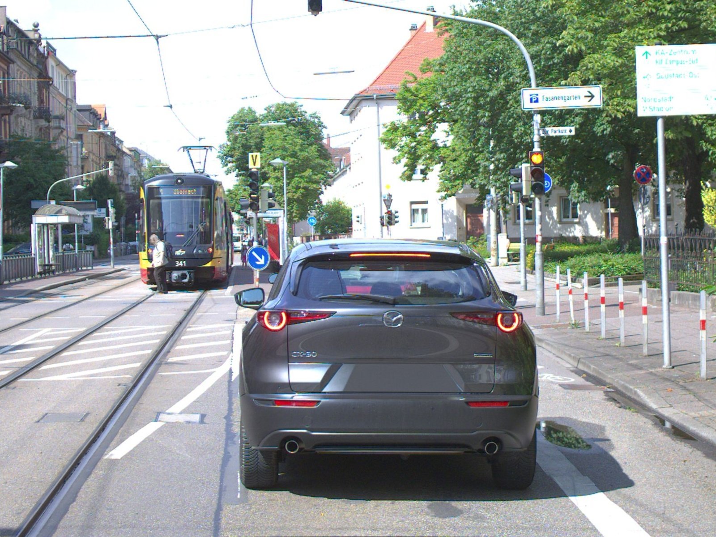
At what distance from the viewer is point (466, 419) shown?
861 cm

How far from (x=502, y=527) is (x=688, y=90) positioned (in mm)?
9280

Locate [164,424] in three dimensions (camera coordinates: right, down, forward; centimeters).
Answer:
(-158, 127, 1254)

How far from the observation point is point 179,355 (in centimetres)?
1957

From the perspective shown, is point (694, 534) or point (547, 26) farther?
point (547, 26)

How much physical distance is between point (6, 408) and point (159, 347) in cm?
737

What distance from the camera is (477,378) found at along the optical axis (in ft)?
28.4

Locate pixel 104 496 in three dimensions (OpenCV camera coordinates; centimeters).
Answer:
(-148, 132, 899)

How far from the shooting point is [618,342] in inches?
823

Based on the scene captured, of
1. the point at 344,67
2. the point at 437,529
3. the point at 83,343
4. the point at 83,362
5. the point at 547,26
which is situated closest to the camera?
the point at 437,529

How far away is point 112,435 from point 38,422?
100 centimetres

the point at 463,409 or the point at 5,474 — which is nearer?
the point at 463,409

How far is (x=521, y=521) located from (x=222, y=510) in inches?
66.5

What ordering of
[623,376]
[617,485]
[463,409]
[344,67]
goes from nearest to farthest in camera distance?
[463,409]
[617,485]
[623,376]
[344,67]

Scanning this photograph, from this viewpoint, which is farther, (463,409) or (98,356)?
(98,356)

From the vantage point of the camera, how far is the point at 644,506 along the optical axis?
9072mm

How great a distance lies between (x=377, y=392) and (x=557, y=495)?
1.39 metres

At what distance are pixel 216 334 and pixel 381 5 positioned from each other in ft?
25.7

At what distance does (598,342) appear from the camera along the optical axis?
21240mm

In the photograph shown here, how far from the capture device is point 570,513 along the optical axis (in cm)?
858

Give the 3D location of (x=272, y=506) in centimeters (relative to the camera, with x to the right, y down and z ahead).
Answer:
(-49, 135, 873)

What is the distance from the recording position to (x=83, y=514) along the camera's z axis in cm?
849

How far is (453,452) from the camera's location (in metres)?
8.65
